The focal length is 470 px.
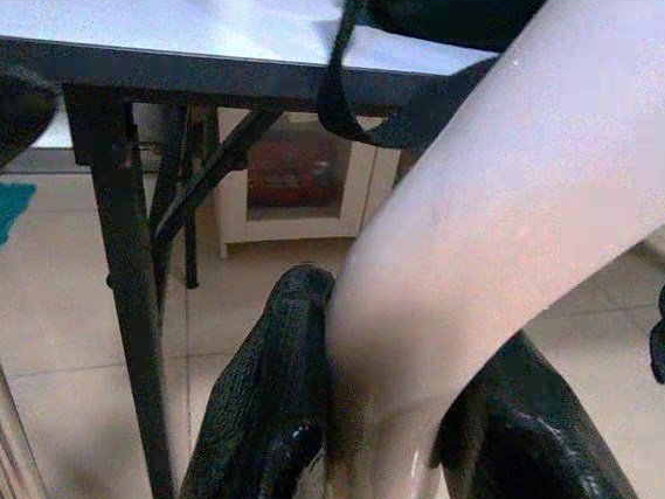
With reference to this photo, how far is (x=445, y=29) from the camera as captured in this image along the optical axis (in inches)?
10.96

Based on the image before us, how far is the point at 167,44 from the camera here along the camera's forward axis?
0.697 feet

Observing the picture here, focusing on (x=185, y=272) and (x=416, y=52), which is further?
(x=185, y=272)

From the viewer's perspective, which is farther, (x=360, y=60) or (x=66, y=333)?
(x=66, y=333)

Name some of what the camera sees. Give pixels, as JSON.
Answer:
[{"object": "dustpan handle", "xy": [513, 196]}]

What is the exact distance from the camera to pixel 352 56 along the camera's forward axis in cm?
23.4

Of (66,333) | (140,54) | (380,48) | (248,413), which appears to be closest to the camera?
(248,413)

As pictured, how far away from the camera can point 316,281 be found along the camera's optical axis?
0.08m

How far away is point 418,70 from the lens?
23.1cm

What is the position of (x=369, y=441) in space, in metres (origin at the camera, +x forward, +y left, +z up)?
(0.068, -0.005, -0.027)

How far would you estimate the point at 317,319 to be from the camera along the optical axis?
7.0 centimetres

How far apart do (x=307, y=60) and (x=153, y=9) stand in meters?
0.11

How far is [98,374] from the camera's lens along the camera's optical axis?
813 mm

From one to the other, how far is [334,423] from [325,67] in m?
0.19

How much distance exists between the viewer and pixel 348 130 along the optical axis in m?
0.22

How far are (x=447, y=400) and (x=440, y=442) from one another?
0.01 m

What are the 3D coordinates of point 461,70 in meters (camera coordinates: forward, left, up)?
(0.234, -0.064, 0.089)

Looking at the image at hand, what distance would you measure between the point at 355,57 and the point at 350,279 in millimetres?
195
